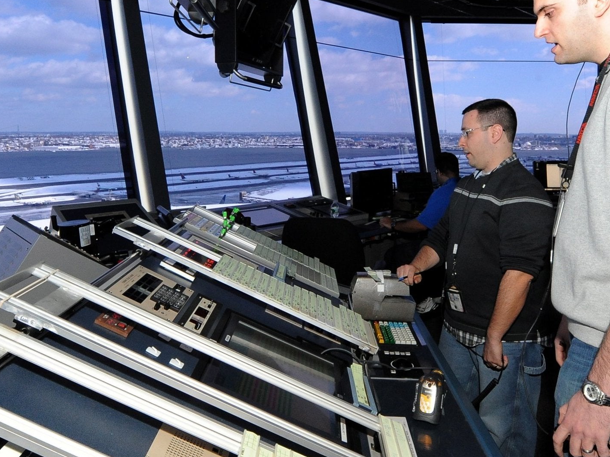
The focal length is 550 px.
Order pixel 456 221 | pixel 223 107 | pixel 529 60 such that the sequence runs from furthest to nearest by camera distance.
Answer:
pixel 529 60
pixel 223 107
pixel 456 221

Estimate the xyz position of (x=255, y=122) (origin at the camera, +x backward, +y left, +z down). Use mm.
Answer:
(-5962, 556, -1169)

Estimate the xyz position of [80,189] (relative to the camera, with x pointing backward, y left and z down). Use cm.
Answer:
(-446, 189, -33)

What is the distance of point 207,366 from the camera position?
1.13m

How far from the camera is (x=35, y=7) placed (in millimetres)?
4027

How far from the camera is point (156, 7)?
4.50m

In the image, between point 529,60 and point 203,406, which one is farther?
point 529,60

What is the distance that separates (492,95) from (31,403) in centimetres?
781

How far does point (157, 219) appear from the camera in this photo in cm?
245

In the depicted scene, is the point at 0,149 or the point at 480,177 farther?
the point at 0,149

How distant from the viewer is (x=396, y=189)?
249 inches

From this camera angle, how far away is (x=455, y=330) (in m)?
2.31

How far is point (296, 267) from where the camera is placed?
7.43 feet

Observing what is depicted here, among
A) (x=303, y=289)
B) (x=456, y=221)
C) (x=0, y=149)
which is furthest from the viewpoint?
(x=0, y=149)

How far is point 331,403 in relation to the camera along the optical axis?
3.57 feet

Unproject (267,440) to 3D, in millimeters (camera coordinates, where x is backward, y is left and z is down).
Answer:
(-956, 67, 363)

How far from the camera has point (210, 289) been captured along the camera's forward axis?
1.62 m

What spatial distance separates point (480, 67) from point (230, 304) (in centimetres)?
723

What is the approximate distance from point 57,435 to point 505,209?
1776 millimetres

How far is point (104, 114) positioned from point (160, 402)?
3.98 meters

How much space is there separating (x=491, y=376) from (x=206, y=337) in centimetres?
136

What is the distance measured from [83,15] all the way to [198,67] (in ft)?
3.59

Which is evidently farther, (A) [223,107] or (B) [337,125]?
(B) [337,125]
